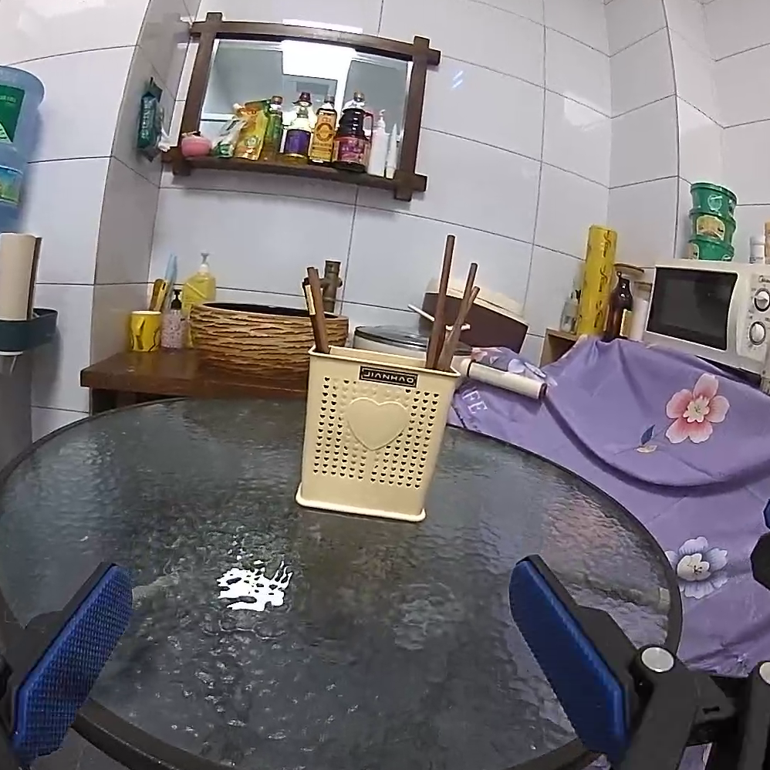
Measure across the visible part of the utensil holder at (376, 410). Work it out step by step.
Actual span ≈ 13.1 cm
Edges: (305, 424), (440, 442)
Span in pixels = √((440 − 305)² + (442 − 424)²) = 136 px
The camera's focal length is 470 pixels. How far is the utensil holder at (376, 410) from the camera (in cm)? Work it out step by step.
Depth = focal length × actual span / span in pixels = 470 × 13.1 / 136 = 45.3 cm
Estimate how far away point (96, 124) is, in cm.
81.9
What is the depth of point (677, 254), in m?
1.004
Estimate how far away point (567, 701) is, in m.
0.074
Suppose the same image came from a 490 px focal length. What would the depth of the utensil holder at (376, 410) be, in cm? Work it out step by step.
Depth = focal length × actual span / span in pixels = 490 × 13.1 / 136 = 47.2 cm
